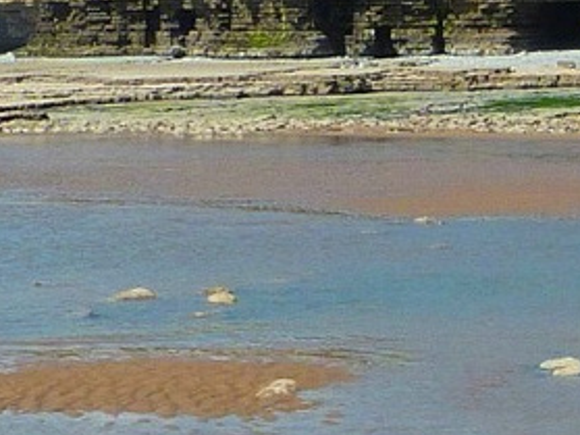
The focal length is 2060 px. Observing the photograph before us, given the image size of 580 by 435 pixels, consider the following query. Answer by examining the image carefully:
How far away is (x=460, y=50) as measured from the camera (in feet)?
183

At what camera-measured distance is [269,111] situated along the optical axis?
1664 inches

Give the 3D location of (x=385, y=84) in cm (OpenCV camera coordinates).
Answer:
(221, -308, 4800)

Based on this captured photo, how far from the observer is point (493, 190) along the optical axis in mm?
24658

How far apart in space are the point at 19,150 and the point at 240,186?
9.37 meters

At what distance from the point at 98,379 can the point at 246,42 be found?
49175 mm

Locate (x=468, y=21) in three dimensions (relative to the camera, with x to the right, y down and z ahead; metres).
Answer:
(4.83, -5.31, 55.88)

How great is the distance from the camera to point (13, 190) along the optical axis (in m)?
26.9

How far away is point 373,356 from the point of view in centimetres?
1274

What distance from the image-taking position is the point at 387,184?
26.0 m

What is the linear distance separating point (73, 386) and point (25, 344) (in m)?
1.65

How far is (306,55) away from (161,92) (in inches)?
510

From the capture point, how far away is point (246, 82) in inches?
1918

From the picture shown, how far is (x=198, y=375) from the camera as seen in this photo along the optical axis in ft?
40.2

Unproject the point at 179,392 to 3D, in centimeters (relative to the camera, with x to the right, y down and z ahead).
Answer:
(-59, 97, 1176)

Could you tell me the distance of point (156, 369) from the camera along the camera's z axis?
1252 cm
